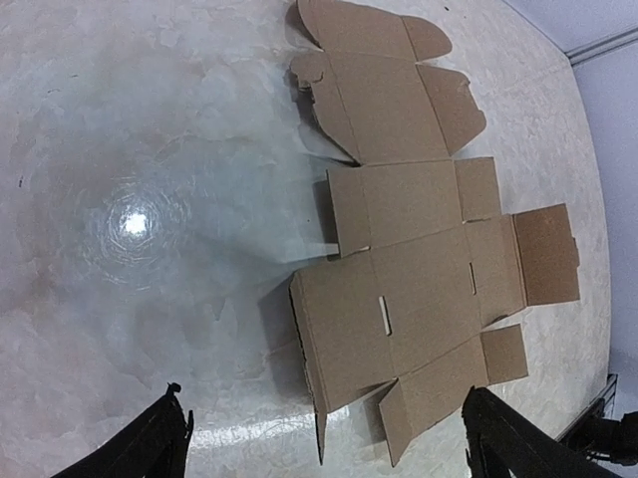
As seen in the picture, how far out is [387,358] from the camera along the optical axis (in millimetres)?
248

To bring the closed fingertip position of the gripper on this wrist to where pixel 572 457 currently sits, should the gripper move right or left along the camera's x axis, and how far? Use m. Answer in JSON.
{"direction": "right", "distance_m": 0.053}

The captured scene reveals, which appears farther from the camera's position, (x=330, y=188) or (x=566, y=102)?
(x=566, y=102)

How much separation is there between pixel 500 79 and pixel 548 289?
0.270 meters

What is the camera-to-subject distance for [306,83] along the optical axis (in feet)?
0.750

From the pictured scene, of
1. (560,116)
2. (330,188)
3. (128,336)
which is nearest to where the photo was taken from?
(128,336)

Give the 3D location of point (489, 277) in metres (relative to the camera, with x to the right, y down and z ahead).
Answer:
(0.164, 0.037, 0.313)

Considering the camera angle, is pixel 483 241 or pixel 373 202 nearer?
pixel 373 202

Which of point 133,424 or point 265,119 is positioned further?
point 265,119

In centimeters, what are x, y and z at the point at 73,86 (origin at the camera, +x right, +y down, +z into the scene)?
(-15.1, -9.4, 16.4)

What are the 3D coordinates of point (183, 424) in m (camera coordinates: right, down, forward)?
(-0.042, 0.057, 0.093)

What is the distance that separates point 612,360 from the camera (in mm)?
532

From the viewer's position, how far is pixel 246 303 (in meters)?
0.205

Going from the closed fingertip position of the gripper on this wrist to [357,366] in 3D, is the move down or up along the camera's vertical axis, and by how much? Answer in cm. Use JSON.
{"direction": "down", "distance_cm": 3.8}

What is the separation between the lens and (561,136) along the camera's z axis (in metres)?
0.458

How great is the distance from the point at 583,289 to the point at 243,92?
54.4cm

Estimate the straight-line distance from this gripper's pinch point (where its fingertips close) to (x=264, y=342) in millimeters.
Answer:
119

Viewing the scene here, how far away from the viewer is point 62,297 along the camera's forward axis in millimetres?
155

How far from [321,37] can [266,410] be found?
0.278m

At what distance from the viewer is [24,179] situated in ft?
0.486

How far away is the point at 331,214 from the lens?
0.239 meters

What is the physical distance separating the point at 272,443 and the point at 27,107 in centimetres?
26.2

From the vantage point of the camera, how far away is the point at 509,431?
2.62 inches

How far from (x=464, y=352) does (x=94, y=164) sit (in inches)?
12.46

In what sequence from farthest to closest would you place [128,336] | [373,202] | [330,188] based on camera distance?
[373,202]
[330,188]
[128,336]

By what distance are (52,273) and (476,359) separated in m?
0.335

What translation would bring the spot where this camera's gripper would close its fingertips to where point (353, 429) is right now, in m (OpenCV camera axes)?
(0.023, 0.087, 0.135)
